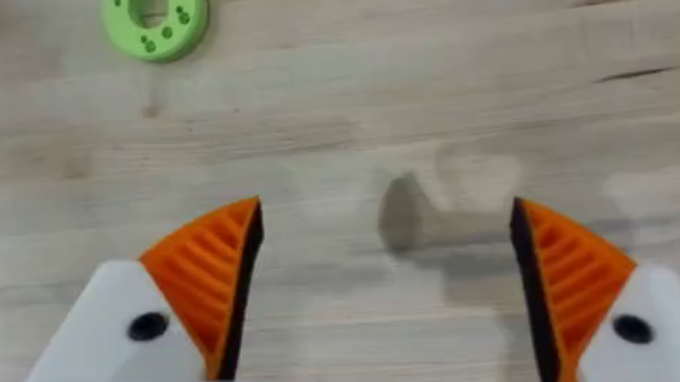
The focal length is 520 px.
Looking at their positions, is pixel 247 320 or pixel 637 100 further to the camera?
pixel 247 320

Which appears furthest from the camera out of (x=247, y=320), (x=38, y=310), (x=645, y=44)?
(x=38, y=310)

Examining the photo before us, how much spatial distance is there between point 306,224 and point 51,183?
0.800 ft

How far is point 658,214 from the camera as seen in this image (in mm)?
383

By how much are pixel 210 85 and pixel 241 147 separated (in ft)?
0.202

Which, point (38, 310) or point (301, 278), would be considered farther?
point (38, 310)

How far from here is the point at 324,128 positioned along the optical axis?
441 mm

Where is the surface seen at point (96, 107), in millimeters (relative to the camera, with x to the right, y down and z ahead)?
(-219, -76, 486)

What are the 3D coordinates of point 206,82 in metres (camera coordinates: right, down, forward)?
(-0.116, -0.096, 0.463)

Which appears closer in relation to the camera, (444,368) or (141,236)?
(444,368)

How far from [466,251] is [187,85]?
0.925 feet

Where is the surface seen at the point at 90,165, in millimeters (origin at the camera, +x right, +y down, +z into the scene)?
(-225, -23, 488)

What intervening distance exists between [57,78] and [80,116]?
0.140 ft

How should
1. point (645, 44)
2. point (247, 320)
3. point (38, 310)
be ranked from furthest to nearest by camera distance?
point (38, 310) > point (247, 320) > point (645, 44)

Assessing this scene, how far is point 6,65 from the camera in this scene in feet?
1.658

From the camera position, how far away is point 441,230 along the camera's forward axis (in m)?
0.420

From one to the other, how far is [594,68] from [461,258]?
0.610ft

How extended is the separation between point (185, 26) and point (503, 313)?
35.6 centimetres

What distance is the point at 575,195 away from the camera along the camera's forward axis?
0.397 metres

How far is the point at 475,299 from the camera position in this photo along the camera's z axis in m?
0.415

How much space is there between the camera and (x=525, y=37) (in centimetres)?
40.3

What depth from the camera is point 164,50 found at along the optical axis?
0.449 metres

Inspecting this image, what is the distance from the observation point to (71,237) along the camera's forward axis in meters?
0.493
